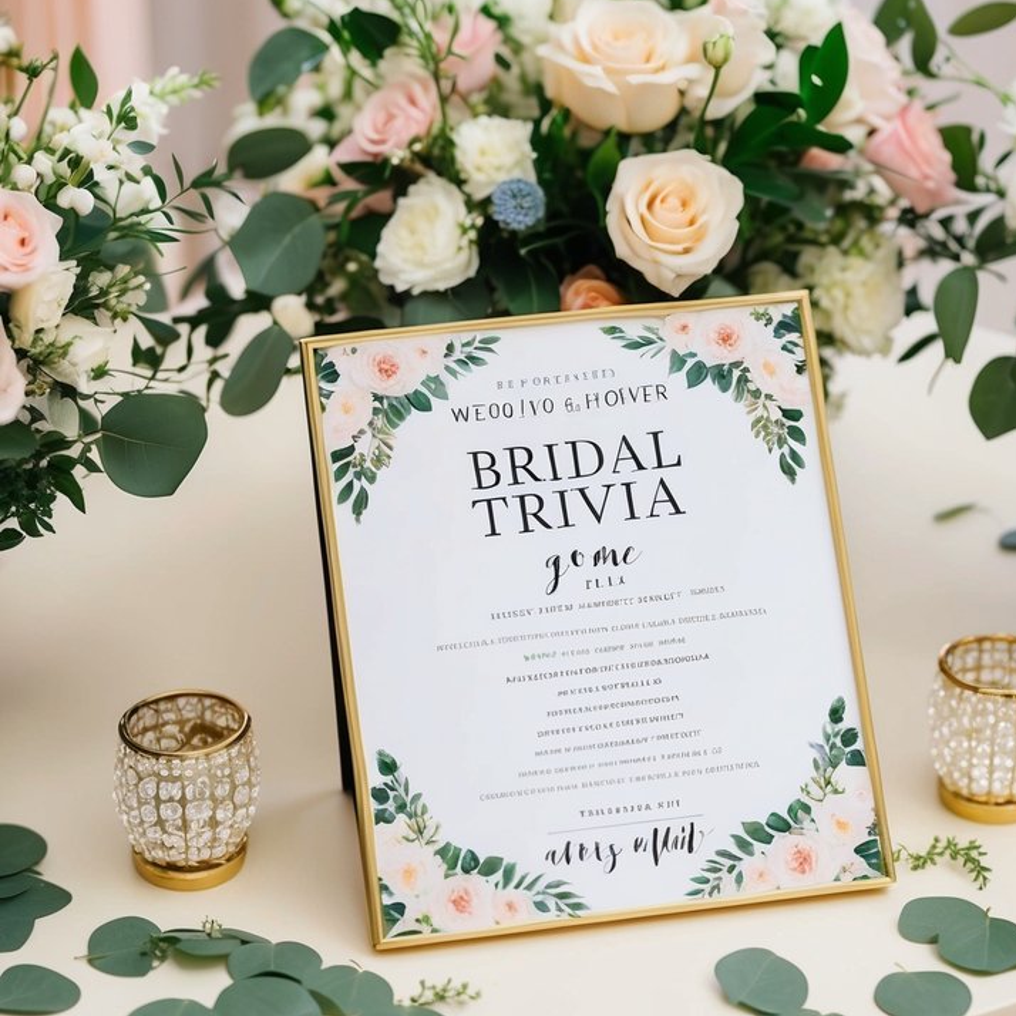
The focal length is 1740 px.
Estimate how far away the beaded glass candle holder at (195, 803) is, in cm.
85.4
